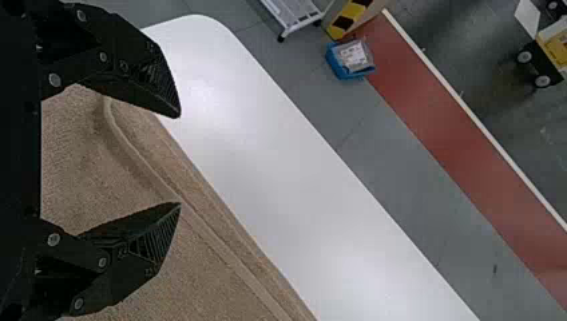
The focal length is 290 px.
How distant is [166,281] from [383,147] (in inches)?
64.86

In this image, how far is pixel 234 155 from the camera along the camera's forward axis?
0.278 m

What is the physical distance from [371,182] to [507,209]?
1345 millimetres

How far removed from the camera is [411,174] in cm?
173.2

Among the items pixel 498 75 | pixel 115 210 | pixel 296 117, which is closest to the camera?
pixel 115 210

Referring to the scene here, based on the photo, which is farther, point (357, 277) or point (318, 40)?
point (318, 40)

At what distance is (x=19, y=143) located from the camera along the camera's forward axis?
88 millimetres

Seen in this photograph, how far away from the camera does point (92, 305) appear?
0.359 feet

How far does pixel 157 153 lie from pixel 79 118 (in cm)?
5.9

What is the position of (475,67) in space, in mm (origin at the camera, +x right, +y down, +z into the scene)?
(1987, -952, 2972)

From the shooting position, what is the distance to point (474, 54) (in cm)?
312.7

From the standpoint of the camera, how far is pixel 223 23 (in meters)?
1.485

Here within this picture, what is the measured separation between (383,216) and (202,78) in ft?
0.829

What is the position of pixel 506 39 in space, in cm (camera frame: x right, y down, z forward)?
(307.4, -165.7, 395.8)

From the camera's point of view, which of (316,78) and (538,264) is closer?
(316,78)

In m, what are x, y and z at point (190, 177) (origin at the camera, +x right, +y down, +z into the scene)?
(-0.078, 0.015, 0.242)

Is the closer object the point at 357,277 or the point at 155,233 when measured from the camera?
the point at 155,233

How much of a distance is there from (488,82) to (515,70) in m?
1.025

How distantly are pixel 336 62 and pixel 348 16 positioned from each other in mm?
324

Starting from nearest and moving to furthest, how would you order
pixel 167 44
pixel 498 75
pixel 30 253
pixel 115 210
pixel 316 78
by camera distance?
pixel 30 253
pixel 115 210
pixel 167 44
pixel 316 78
pixel 498 75

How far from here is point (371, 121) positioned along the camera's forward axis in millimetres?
1746

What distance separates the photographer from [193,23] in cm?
31.5

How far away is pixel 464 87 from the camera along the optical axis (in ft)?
8.677
